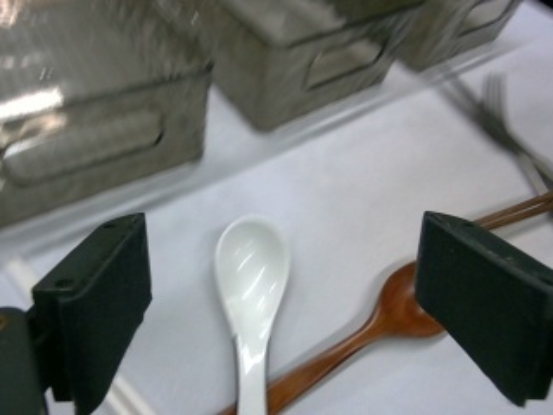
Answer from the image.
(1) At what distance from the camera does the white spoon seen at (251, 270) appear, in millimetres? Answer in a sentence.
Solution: Relative to the camera, the white spoon seen at (251, 270) sits at a depth of 222 mm.
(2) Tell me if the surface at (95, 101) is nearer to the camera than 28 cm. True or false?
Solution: true
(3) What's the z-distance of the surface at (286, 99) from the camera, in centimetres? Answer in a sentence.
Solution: The surface at (286, 99) is at a depth of 27.3 cm.
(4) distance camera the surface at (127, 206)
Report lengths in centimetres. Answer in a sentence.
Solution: The range from the camera to the surface at (127, 206) is 23.5 cm.
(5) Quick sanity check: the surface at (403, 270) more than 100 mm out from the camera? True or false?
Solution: true
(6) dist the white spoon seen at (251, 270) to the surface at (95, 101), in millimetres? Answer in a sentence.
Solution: The segment joining the white spoon seen at (251, 270) and the surface at (95, 101) has a length of 124 mm.
